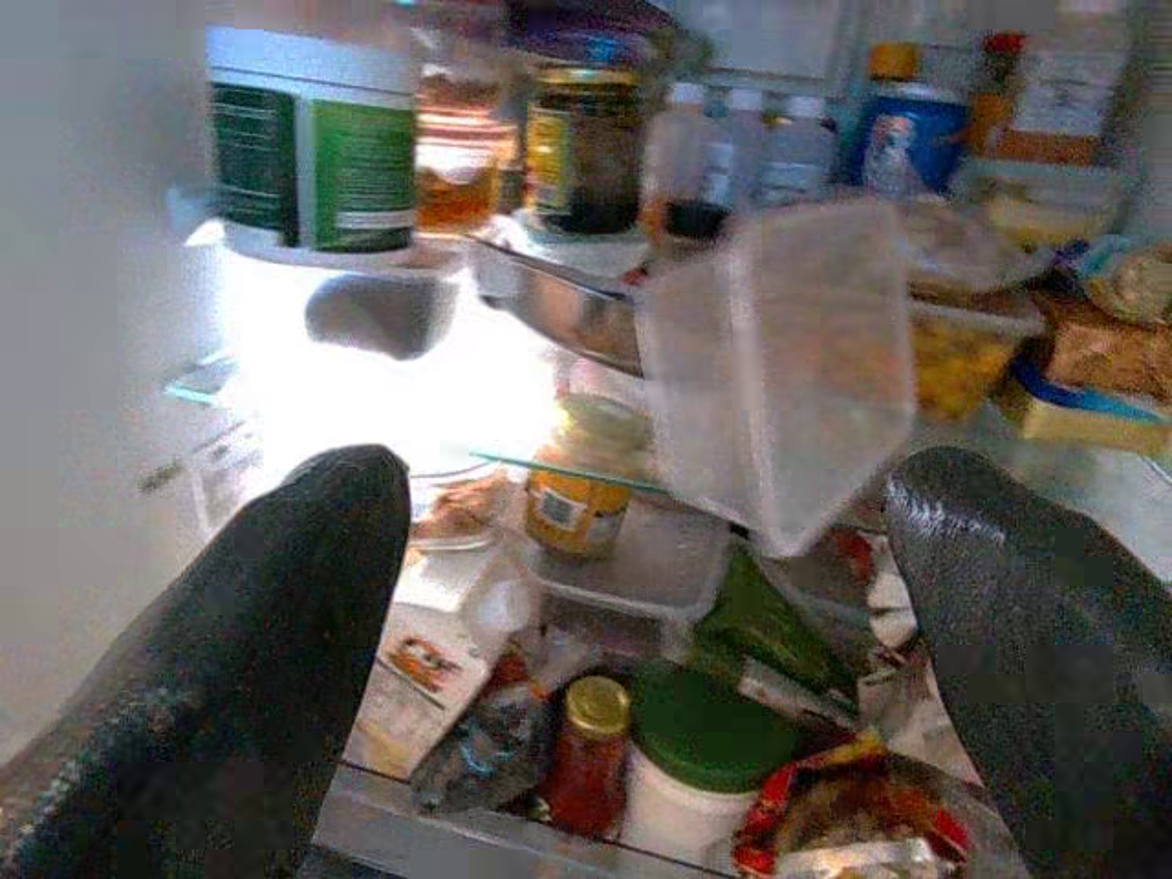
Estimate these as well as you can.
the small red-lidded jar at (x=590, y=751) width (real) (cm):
4.1
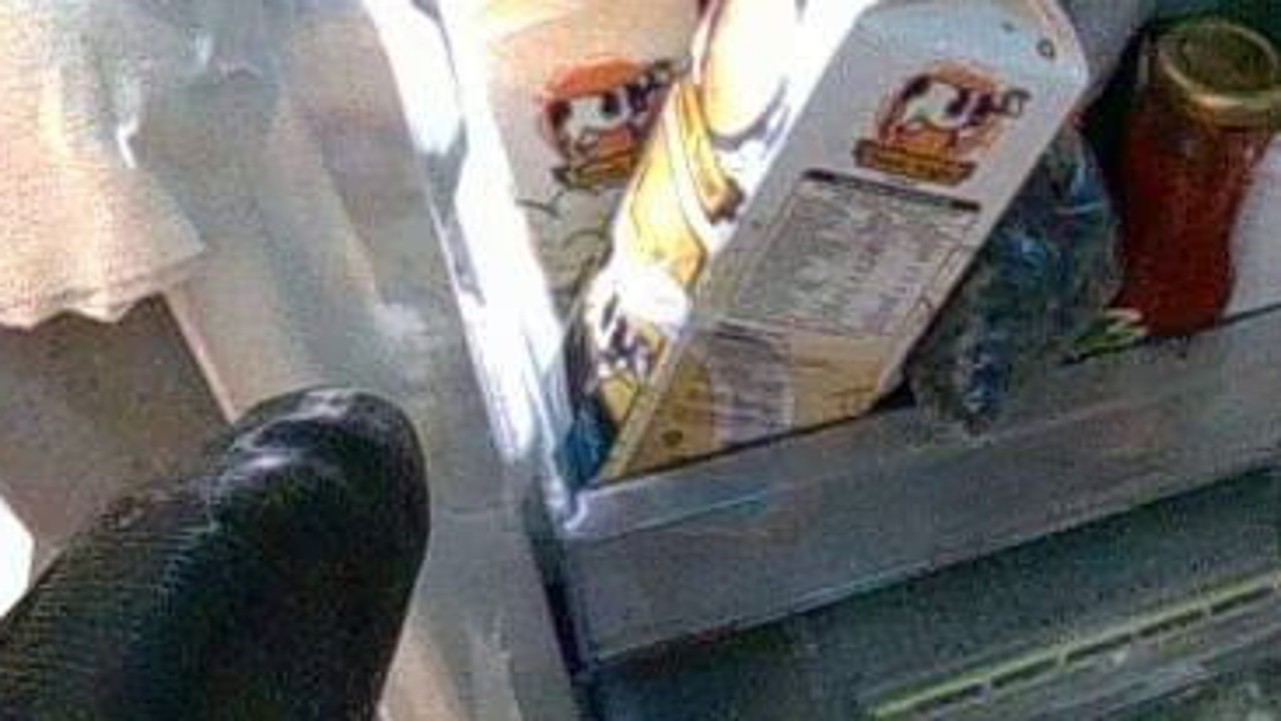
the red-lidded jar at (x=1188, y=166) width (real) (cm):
3.6
